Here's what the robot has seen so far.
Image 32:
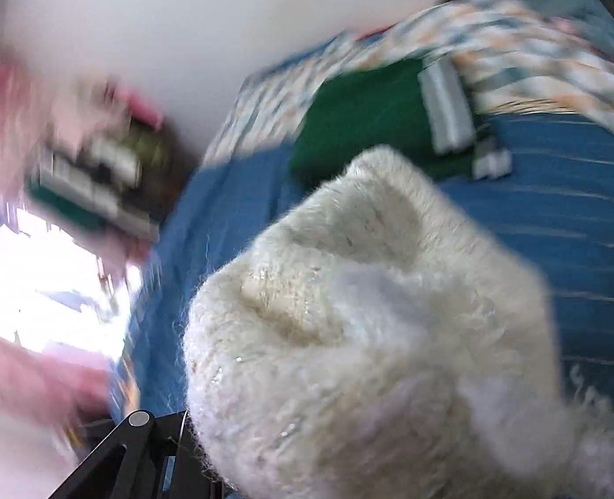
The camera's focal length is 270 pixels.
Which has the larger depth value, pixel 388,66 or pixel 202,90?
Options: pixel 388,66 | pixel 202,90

pixel 202,90

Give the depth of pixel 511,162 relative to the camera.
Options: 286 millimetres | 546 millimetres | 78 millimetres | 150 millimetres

286 millimetres

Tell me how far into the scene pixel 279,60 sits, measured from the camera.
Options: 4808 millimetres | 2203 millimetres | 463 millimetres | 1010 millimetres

1010 millimetres

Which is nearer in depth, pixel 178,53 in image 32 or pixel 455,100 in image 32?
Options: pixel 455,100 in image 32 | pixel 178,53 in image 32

pixel 455,100 in image 32

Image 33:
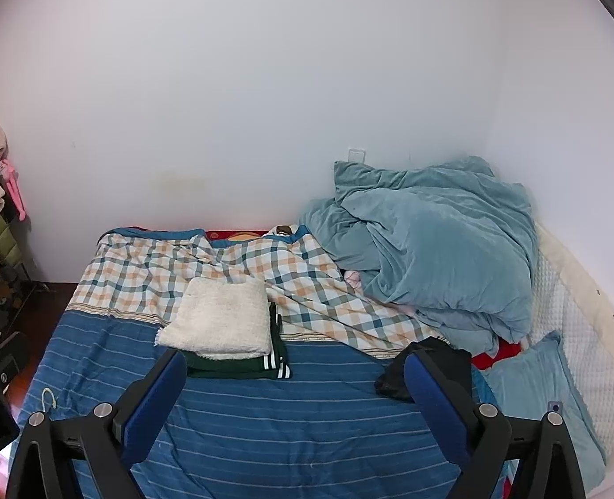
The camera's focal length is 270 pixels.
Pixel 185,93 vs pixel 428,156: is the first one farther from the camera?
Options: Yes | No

No

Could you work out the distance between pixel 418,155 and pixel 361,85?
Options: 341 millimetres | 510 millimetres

510 millimetres

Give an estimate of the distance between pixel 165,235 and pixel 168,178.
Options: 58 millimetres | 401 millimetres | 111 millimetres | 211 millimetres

401 millimetres

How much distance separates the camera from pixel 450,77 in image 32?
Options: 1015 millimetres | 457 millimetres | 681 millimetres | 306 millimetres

306 millimetres

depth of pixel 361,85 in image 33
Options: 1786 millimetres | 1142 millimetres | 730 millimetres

1142 millimetres

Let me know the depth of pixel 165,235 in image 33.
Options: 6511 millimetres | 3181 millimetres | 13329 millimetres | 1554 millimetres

1554 millimetres

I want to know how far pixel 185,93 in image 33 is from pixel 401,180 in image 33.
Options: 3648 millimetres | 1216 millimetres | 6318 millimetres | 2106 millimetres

1216 millimetres

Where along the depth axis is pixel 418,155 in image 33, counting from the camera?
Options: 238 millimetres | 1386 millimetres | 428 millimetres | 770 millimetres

1386 millimetres

